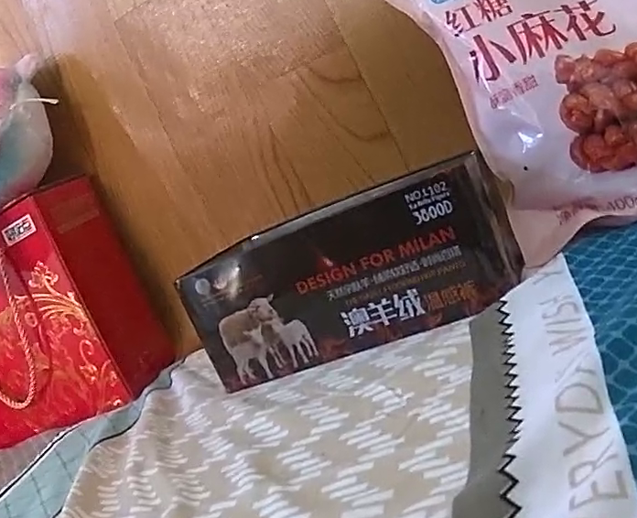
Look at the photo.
point x=59, y=369 depth - 0.565 m
distance point x=180, y=271 to the snack bag near x=576, y=59 - 0.411 m
distance point x=209, y=297 to point x=168, y=462 - 0.115 m
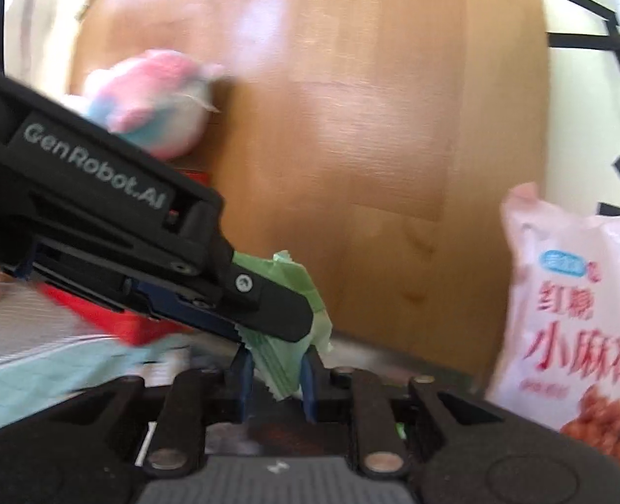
the green packet near x=284, y=369 depth - 0.135 m
distance the teal cloth near x=53, y=364 to the green packet near x=284, y=369 - 0.276 m
distance point x=242, y=108 to point x=243, y=70 - 0.049 m
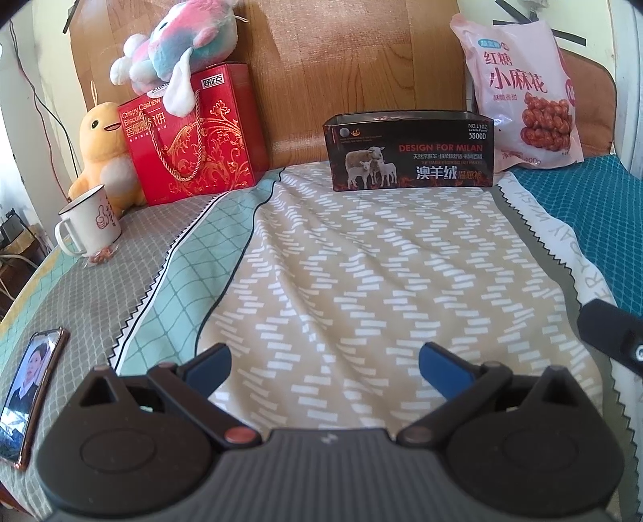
the black open-topped box near x=409, y=150 depth - 0.313 m
distance the pastel plush near x=181, y=43 to the red gift box near x=197, y=136 - 0.149 m
distance the black open-topped box near x=409, y=150 to the small wrapped snack near x=102, y=255 - 0.414 m
